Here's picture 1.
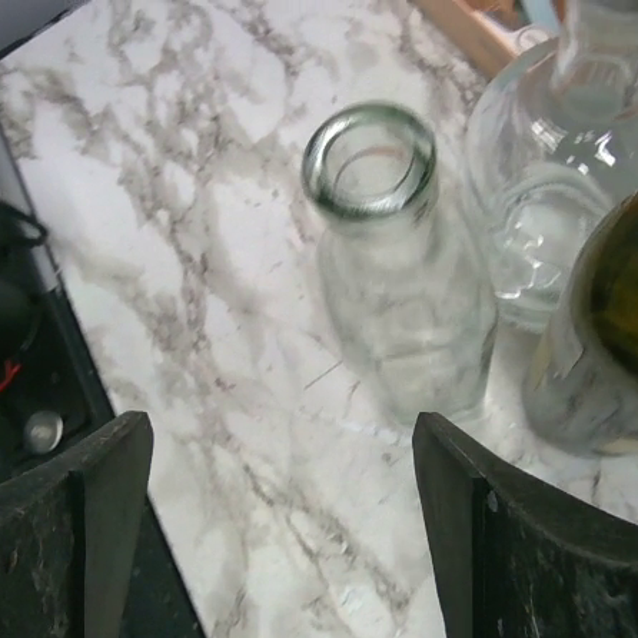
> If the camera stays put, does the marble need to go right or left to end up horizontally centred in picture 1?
right
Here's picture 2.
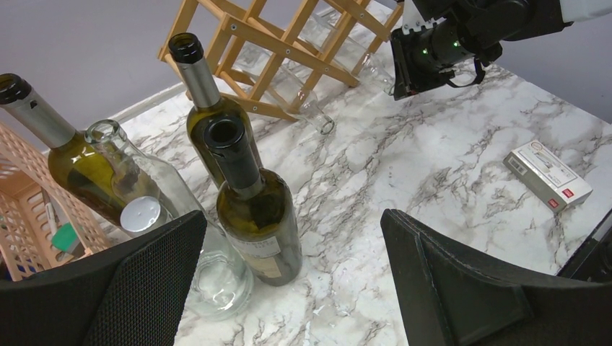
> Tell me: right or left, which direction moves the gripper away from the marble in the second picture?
left
